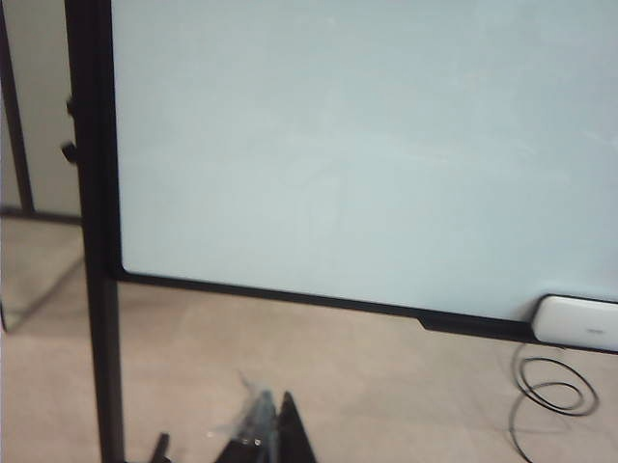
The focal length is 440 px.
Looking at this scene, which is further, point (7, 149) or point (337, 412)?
point (7, 149)

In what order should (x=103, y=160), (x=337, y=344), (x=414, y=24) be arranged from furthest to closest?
(x=337, y=344) > (x=103, y=160) > (x=414, y=24)

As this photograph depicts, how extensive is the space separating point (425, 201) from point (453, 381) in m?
1.134

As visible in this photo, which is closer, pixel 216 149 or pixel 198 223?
pixel 216 149

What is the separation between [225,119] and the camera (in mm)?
458

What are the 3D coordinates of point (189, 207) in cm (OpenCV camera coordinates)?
(-14.6, -2.8, 50.1)

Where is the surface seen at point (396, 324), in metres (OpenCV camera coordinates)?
(0.305, 0.355, 1.689)

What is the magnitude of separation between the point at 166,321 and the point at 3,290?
1.993 ft

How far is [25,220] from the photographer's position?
6.801 ft

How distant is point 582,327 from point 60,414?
47.89 inches

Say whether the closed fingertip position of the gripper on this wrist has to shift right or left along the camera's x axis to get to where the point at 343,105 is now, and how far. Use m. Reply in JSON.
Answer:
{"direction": "right", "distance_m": 0.036}

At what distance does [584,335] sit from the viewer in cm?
53.8

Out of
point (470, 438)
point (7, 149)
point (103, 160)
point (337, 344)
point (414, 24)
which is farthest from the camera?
point (7, 149)

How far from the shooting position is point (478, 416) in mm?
1325

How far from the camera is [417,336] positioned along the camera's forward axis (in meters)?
1.642

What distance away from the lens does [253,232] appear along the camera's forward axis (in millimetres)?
515

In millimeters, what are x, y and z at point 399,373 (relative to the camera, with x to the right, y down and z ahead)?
(269, 465, 1444)

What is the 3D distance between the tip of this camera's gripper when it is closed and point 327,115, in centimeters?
39.6

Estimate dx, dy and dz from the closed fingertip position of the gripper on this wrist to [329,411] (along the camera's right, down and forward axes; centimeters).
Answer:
(4.5, 47.8, 117.3)

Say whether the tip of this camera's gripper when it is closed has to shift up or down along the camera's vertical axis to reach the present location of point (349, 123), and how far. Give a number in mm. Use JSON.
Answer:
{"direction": "up", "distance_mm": 152}

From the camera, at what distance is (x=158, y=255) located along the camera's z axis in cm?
52.8

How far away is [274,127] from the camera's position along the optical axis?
462mm

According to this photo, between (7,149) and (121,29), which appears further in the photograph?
(7,149)

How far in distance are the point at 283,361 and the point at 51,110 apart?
1477 mm

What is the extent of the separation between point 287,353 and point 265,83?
1161 mm

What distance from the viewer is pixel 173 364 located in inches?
53.30

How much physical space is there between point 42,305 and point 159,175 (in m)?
1.340
